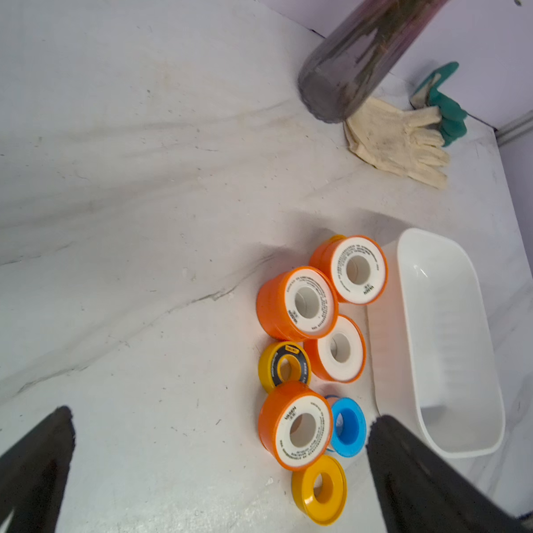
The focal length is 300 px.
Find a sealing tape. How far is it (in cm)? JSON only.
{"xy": [296, 419], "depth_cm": 30.5}
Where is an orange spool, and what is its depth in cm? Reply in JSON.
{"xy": [296, 300], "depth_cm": 32.9}
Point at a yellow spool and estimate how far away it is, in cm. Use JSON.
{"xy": [323, 504], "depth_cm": 29.4}
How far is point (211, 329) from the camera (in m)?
0.31
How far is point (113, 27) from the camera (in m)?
0.34
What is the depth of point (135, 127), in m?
0.33
